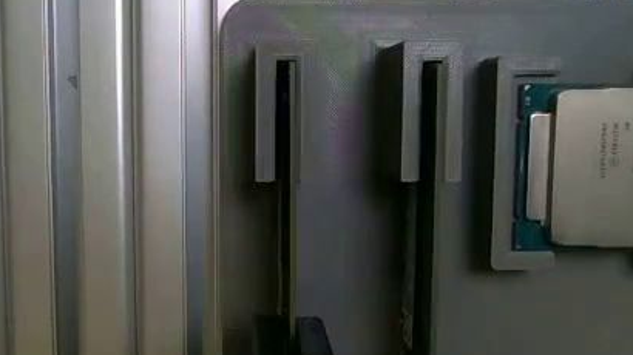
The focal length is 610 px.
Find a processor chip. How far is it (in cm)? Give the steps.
Location: (626, 139)
Opposite edges: (619, 246), (625, 88)
Span in pixels = sqrt((625 - 619)^2 + (246 - 88)^2) = 158 px
Real span: about 4.2 cm
Distance = focal length * real span / span in pixels = 610 * 4.2 / 158 = 16.2 cm
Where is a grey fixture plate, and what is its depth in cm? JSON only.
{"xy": [612, 340], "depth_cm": 17.7}
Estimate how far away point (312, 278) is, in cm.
17.6
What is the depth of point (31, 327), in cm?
18.5
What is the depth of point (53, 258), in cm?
18.4
